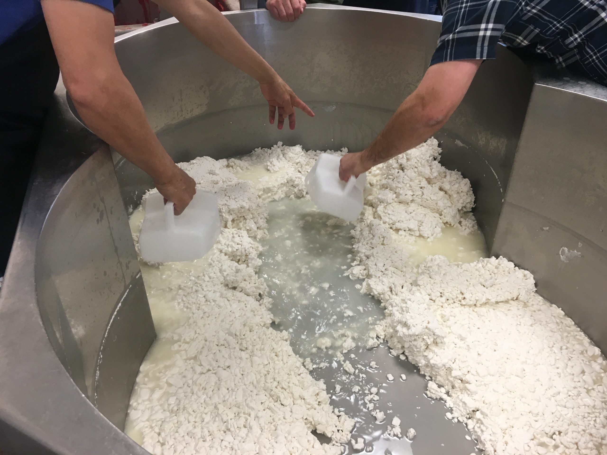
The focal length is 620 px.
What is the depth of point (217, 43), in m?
1.437
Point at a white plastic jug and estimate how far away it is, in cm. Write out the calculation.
Location: (179, 229)
Edges: (139, 243), (218, 214)
Size in the image = sqrt((218 - 139)^2 + (243 - 214)^2) = 84 px
True size ≈ 18.0 cm
Distance = focal length * true size / size in the image = 620 * 18.0 / 84 = 132.9 cm
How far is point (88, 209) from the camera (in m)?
1.065
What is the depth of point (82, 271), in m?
1.040
